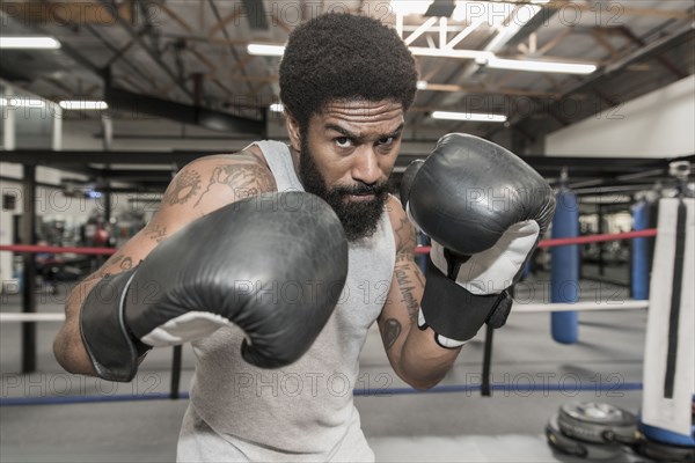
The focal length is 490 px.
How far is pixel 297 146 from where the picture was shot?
3.43 ft

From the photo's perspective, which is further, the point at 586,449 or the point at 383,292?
the point at 586,449

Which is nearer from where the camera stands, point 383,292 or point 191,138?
point 383,292

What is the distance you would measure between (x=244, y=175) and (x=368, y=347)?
3.66 m

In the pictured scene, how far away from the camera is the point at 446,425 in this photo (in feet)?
8.61

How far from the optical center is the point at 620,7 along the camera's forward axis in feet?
18.0

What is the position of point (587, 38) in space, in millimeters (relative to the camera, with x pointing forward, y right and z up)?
(7160, 3514, 2819)

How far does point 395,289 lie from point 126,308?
0.66m

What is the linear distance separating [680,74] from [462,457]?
2603 millimetres

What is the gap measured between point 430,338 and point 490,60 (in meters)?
5.28

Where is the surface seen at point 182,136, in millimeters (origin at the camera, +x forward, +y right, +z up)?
(12039, -4057, 2349)

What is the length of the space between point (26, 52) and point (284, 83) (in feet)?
26.1

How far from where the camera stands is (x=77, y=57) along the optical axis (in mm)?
7117

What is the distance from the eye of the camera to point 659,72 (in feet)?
19.6

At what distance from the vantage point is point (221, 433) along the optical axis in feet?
3.13

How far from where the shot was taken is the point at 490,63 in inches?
223

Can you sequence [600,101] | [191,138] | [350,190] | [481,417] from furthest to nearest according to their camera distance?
[191,138] → [600,101] → [481,417] → [350,190]

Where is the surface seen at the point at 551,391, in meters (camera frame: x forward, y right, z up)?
(3.20, 1.34, -1.05)

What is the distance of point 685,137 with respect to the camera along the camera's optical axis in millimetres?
2154

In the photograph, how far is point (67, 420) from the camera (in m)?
2.65

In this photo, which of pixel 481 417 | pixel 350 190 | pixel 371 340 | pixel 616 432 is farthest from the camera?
pixel 371 340

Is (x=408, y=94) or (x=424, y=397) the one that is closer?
(x=408, y=94)

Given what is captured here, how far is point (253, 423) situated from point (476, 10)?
4610 millimetres
